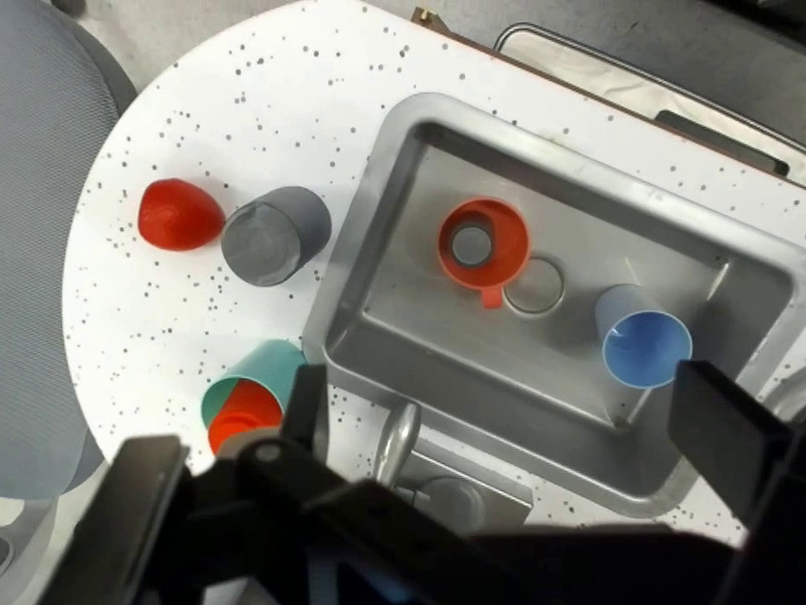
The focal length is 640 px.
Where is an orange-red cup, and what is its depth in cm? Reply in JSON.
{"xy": [515, 248], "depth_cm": 37.9}
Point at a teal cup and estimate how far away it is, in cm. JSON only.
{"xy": [274, 360], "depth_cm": 37.4}
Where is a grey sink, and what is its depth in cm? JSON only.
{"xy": [429, 334], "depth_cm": 44.2}
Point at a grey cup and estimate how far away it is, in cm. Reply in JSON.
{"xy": [264, 245], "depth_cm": 32.6}
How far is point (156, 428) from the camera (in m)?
0.452
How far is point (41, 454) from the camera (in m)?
0.605
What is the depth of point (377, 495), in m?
0.094
